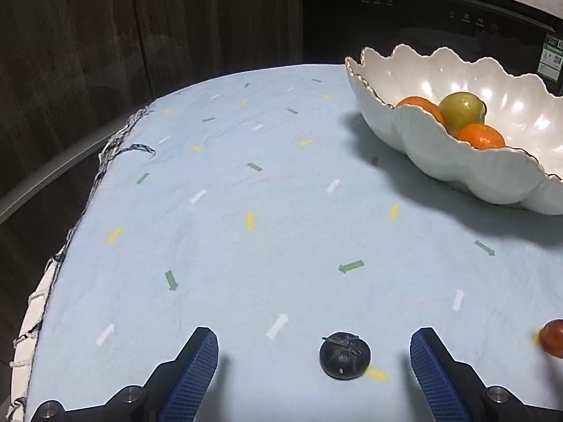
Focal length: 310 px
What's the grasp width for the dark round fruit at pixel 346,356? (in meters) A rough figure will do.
Maybe 0.02m.

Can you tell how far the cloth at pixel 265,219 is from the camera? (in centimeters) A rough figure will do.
Roughly 20cm from the viewpoint.

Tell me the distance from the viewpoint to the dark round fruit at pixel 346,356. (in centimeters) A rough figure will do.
About 13cm.

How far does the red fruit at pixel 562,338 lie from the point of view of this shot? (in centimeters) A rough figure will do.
Estimated at 12cm.

